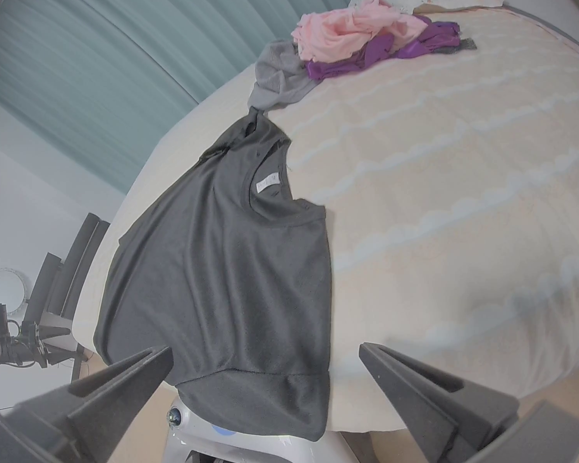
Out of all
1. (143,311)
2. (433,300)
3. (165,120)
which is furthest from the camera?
(165,120)

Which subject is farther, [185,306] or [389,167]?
[185,306]

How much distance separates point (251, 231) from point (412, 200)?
155 millimetres

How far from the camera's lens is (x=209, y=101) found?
93.5 cm

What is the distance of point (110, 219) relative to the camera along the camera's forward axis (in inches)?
73.67

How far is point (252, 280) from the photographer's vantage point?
7.10 inches

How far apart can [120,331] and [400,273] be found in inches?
17.31

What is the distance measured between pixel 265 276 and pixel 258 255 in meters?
0.025

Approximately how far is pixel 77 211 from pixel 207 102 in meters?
2.035

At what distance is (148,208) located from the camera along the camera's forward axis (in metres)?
0.494

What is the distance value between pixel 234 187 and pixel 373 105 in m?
0.226

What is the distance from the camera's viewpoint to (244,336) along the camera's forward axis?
152mm

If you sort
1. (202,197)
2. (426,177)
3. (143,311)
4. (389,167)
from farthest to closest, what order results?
1. (202,197)
2. (143,311)
3. (389,167)
4. (426,177)

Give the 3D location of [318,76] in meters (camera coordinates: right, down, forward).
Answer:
(0.065, -0.306, 0.349)

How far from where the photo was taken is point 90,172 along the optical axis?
171.1cm

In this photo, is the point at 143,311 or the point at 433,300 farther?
the point at 143,311

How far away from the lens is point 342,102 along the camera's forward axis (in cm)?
27.8

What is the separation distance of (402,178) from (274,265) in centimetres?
14.1

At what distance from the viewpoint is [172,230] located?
1.081 feet

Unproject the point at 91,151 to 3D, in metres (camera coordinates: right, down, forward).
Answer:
(-2.145, -0.965, 1.512)

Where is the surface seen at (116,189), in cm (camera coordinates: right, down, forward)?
(-221.4, -60.9, 201.5)

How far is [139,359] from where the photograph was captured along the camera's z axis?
0.059 meters

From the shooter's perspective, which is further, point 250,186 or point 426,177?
point 250,186
